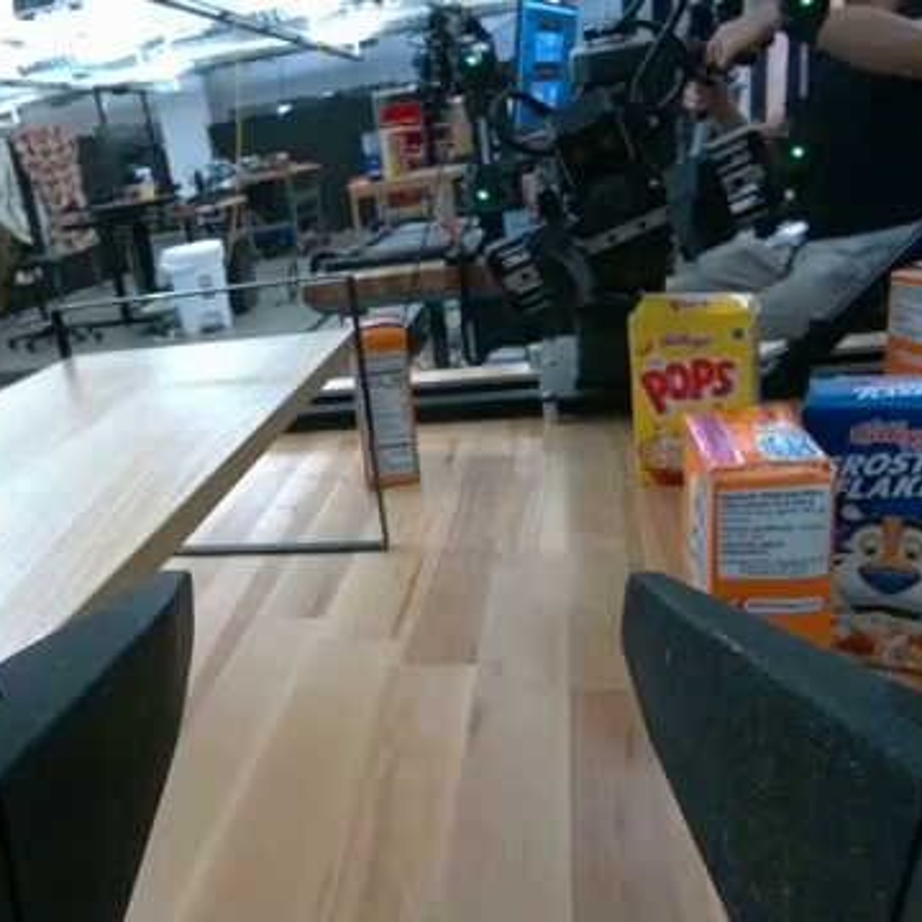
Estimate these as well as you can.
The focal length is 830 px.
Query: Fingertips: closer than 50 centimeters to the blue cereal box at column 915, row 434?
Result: Yes.
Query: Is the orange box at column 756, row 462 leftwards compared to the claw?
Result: No.
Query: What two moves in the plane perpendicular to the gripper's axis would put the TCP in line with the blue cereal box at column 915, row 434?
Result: Right: 21.4 centimeters / down: 4.2 centimeters.
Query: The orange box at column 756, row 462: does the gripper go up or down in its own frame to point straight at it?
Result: Down.
